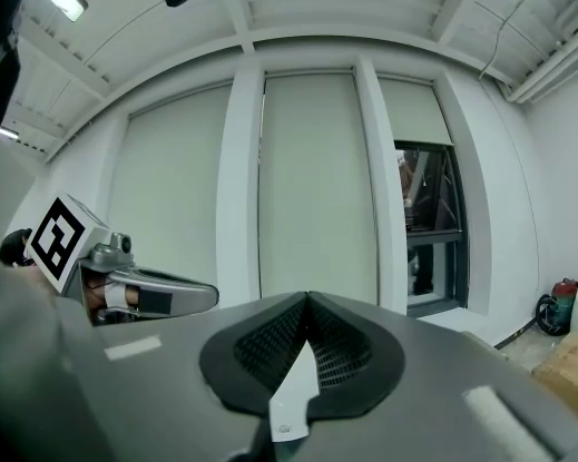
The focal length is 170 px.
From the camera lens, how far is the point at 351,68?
99.5cm

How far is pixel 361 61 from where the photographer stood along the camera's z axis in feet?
2.81

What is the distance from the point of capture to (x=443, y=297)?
113.4 centimetres

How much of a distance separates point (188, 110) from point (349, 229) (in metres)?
1.74

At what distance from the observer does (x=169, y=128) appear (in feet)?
4.12

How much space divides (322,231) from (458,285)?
52.61 inches

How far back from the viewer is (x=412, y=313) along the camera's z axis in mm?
1081

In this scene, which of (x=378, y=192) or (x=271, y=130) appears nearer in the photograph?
(x=378, y=192)

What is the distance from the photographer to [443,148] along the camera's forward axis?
982mm

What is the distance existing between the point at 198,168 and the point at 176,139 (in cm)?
44.0

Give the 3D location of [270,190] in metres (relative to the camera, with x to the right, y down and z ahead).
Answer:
(-0.133, -0.273, 1.128)

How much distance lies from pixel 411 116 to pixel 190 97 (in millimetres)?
2037

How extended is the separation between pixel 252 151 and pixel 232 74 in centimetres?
91.7

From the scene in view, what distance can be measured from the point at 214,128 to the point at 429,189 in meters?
1.90

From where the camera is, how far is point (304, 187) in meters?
1.09

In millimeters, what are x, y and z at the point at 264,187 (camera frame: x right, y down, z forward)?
(-173, -298, 1135)

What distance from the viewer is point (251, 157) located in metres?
1.02

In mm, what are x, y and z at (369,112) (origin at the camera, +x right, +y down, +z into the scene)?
(542, -819, 911)

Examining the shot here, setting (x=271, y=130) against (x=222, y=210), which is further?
(x=271, y=130)

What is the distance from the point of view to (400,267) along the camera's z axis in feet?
2.64
